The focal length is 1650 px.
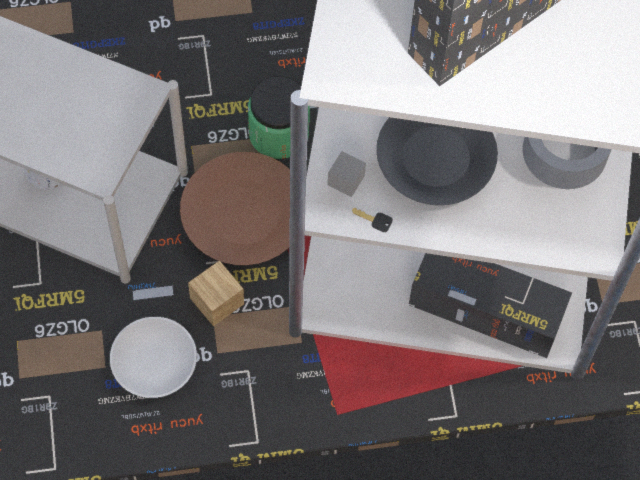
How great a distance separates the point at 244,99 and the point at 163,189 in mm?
196

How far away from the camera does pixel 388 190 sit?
2048 millimetres

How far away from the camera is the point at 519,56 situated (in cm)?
176.1

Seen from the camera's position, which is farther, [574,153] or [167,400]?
[167,400]

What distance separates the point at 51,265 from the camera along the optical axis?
236.0 centimetres

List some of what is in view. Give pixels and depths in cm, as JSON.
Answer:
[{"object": "block", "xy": [346, 174], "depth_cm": 201.8}, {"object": "jar", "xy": [272, 116], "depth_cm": 235.5}]

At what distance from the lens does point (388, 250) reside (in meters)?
2.366

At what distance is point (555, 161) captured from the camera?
2.016 m

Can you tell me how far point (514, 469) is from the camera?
3.206m

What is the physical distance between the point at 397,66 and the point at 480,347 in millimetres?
662

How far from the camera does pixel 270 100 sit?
236.6 cm

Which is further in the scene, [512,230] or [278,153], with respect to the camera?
[278,153]

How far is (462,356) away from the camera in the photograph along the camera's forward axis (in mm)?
2312

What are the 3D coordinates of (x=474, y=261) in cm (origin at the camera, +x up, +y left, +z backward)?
(-3.0, -21.3, -227.9)

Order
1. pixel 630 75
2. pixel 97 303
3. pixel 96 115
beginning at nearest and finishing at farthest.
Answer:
pixel 630 75 < pixel 96 115 < pixel 97 303

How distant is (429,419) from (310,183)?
0.420m

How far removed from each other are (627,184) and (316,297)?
498 millimetres

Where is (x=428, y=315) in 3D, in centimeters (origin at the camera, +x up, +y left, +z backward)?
(-10.6, -15.3, -232.5)
